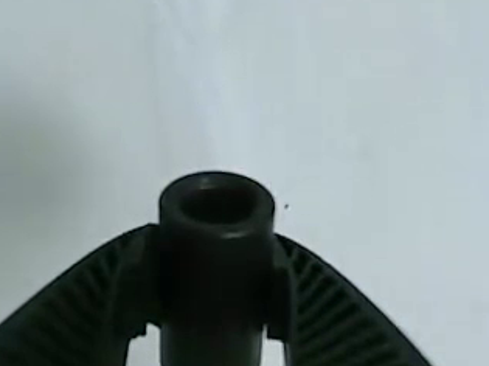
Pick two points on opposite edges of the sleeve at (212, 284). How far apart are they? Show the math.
Physical size ≈ 2.0 cm
Opposite edges: (161, 284), (277, 286)
Size in the image = sqrt((277 - 161)^2 + (286 - 284)^2) = 116 px
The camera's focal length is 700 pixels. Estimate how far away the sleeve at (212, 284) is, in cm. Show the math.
Distance from the camera = focal length * physical size / size in the image = 700 * 2.0 / 116 = 12.1 cm
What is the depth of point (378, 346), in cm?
10.0
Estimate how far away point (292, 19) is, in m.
0.189
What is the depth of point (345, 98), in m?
0.191
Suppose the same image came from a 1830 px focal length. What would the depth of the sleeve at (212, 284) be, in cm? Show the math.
Distance from the camera = focal length * physical size / size in the image = 1830 * 2.0 / 116 = 31.6 cm
